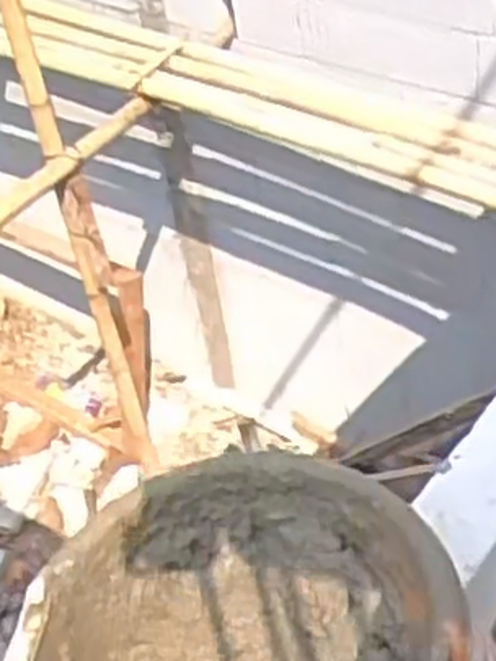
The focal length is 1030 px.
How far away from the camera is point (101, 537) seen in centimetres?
62.5

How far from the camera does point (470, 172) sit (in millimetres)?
2667

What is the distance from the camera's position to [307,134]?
2880mm

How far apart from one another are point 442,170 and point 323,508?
2.144 meters

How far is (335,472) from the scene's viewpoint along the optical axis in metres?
0.634

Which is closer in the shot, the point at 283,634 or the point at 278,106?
the point at 283,634

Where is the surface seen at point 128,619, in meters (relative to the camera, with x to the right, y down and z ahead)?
(-0.074, 0.179, 0.638)

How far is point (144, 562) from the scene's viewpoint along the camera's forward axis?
2.113ft

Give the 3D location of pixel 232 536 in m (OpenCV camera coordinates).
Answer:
(-0.010, 0.132, 0.660)

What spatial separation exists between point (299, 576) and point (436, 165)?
2.150m

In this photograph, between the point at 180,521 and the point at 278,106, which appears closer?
the point at 180,521

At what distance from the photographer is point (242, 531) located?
660 mm

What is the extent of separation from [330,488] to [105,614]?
15.6cm

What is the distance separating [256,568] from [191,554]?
0.143 feet

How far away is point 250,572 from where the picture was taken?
664 mm

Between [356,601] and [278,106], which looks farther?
[278,106]

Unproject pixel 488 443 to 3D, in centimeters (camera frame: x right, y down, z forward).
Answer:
(20.4, 9.5, 86.5)

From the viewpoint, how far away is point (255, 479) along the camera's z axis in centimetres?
65.1

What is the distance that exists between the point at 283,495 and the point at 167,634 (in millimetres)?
116

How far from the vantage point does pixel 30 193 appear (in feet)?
9.269
